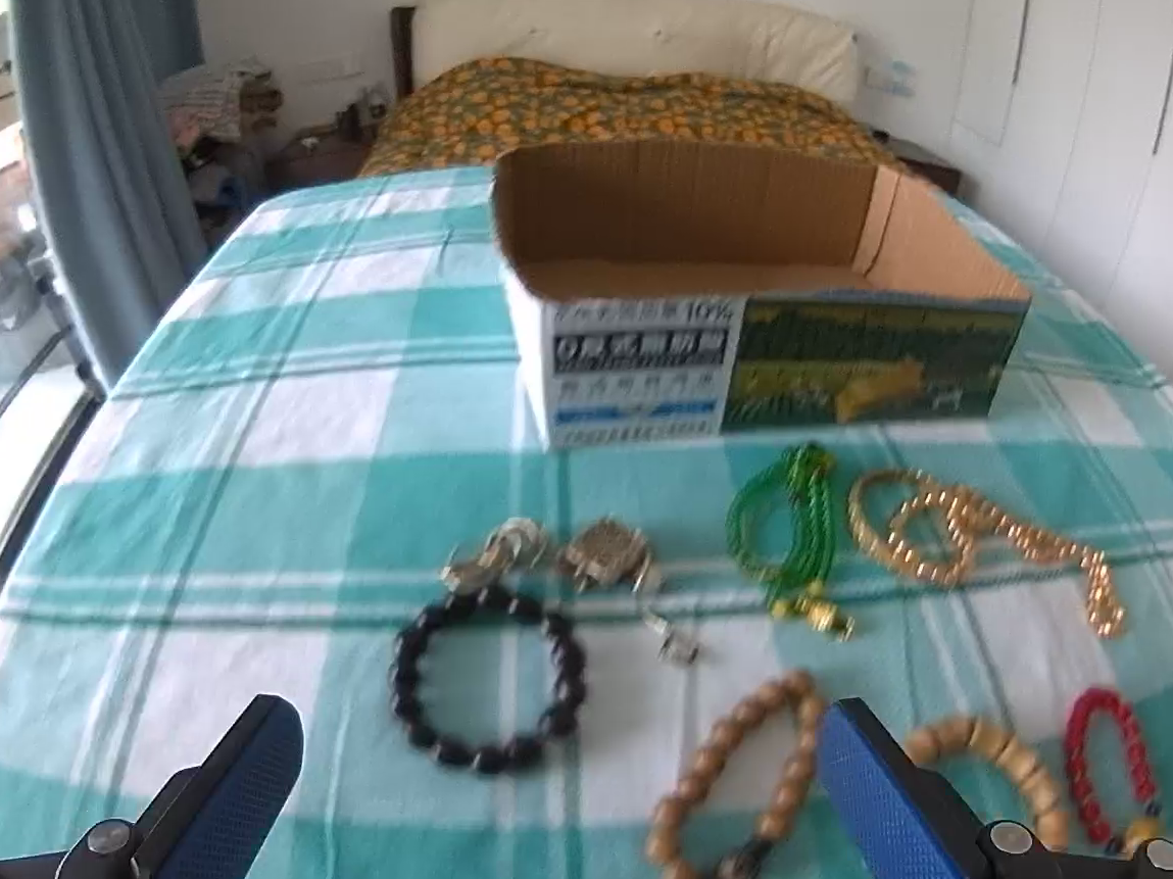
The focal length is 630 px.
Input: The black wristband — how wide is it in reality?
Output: 6.8 cm
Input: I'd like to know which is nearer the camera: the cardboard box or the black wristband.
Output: the black wristband
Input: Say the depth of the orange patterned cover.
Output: 165.3 cm
